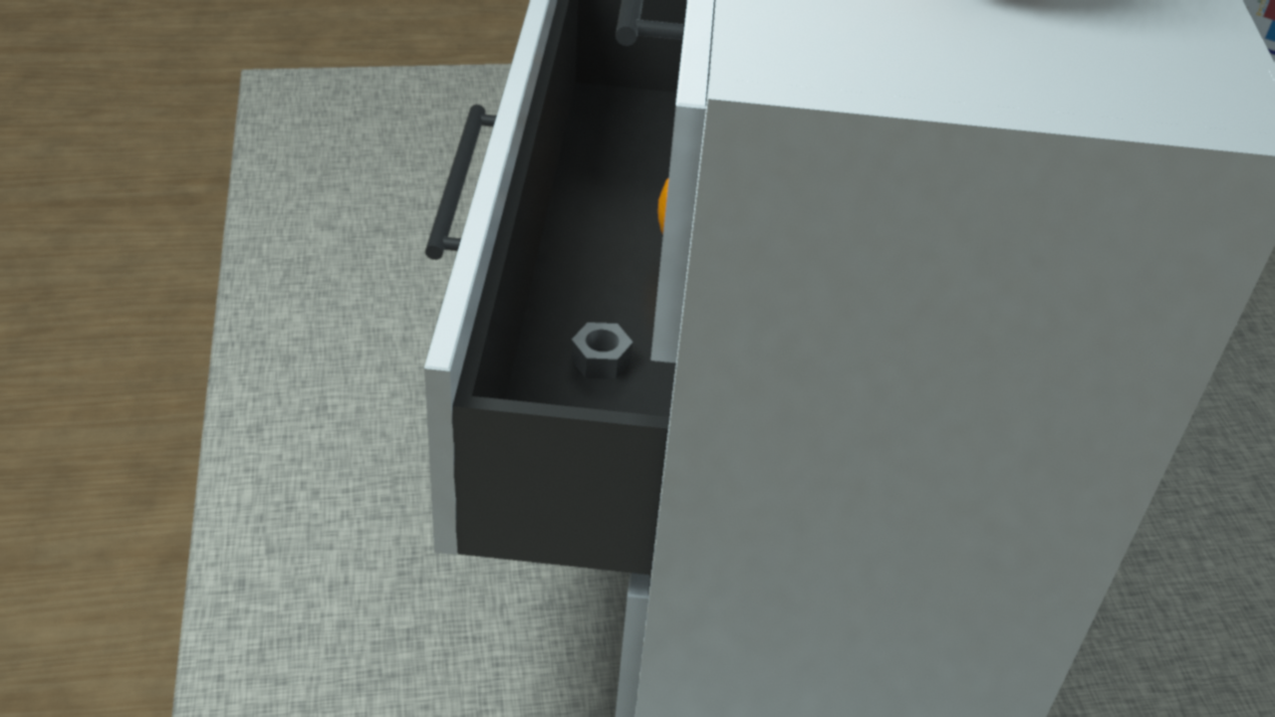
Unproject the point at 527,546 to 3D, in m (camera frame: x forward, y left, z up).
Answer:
(0.719, 0.058, -0.099)

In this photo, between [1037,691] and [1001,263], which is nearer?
[1001,263]

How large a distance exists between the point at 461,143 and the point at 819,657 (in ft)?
1.297

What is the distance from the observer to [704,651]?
2.389 feet

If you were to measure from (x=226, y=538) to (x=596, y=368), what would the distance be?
306mm

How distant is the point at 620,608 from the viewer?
36.14 inches

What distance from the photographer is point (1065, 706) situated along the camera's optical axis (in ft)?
2.902

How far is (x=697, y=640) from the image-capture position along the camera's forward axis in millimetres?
722

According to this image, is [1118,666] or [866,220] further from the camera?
[1118,666]

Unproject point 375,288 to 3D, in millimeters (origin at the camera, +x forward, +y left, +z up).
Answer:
(1143, 220, 59)

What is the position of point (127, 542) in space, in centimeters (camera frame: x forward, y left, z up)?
(197.2, 73.7, -26.5)

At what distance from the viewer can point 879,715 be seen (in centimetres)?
75.5

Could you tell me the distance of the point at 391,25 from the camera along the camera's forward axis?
3.093 metres

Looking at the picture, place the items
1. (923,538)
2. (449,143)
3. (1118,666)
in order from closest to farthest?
1. (923,538)
2. (1118,666)
3. (449,143)

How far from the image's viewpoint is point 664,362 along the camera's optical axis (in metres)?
0.845

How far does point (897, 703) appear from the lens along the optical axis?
746 millimetres

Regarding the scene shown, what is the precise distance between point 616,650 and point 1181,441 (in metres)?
0.493

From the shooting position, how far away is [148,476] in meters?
2.066

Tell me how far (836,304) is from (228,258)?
2.427 ft

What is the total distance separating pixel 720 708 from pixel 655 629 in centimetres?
7.8

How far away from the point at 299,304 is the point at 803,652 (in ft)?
1.897

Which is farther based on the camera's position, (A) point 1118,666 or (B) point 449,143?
(B) point 449,143

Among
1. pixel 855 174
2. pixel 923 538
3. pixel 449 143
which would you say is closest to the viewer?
pixel 855 174
